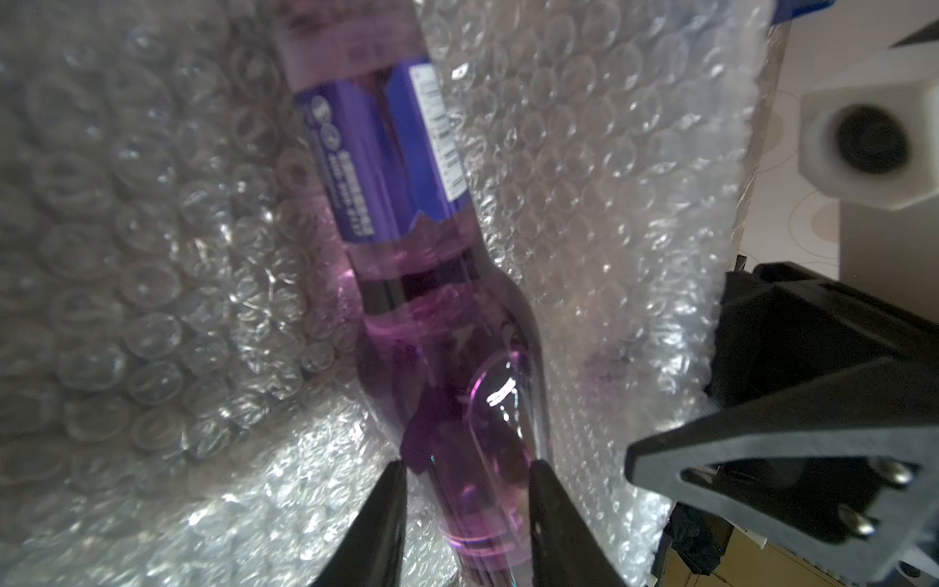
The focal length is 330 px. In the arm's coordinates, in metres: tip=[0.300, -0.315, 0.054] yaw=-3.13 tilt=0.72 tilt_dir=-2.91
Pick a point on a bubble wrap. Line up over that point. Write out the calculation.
Bubble wrap: pixel (197, 451)
Where the gripper would land: (465, 478)
Error right in the image ~ -0.057 m
Error up in the image ~ 0.014 m
Image right, in the arm's axes = (cos(yaw), sin(yaw)) = (cos(-3.13), sin(-3.13)) = (-1.000, -0.012)
Image up, in the arm's axes = (-sin(yaw), cos(yaw)) = (0.012, -1.000)
Move = error right * image right + error up * image up = -0.057 * (-1.000, -0.012) + 0.014 * (0.012, -1.000) = (0.057, -0.013) m
New position = tip + move = (0.300, -0.315) + (0.057, -0.013) = (0.357, -0.328) m
Distance to move = sqrt(0.057**2 + (-0.013)**2) = 0.058 m
Lined up before the move (within 0.02 m)? 0.058 >= 0.02, so no
